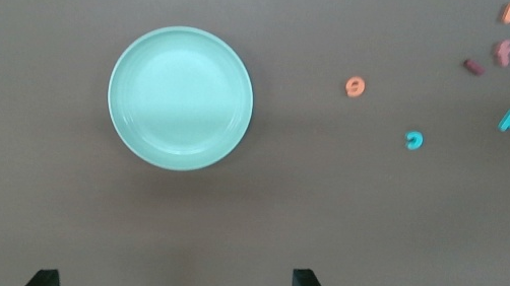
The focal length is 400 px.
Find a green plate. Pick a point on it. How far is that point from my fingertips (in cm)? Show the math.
Where the fingertips would meet: at (177, 277), depth ≈ 16.4 cm
Green plate: at (180, 84), depth ≈ 54.9 cm
Forward = object depth - fingertip depth = 54.9 - 16.4 = 38.5 cm
Right of the fingertips ≈ -2.0 cm
Down from the fingertips ≈ -12.4 cm
Total distance = √(forward² + right² + down²) = √(38.5² + (-2.0)² + (-12.4)²) = 40.5 cm
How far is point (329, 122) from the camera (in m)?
0.560
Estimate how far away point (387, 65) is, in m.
0.538
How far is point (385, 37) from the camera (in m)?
0.529
